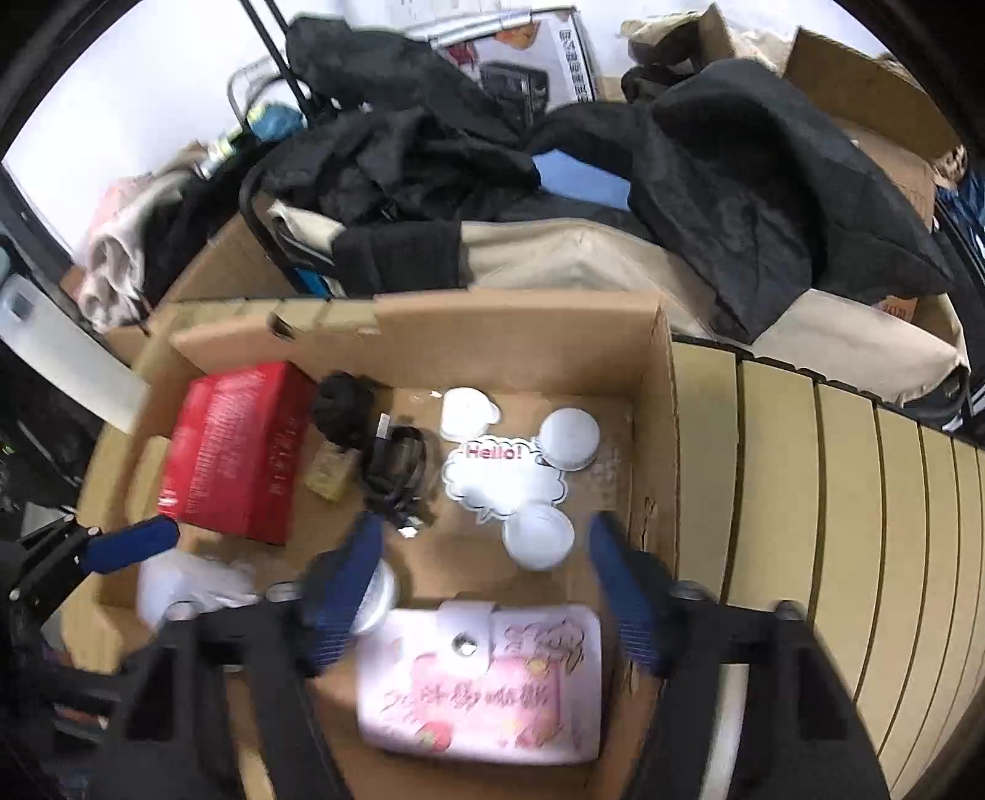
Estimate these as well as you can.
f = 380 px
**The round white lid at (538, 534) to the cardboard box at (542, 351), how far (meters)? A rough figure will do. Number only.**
0.08

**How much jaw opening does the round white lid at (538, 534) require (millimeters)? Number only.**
31

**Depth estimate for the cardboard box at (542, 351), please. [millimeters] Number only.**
156

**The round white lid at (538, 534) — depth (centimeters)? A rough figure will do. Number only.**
16

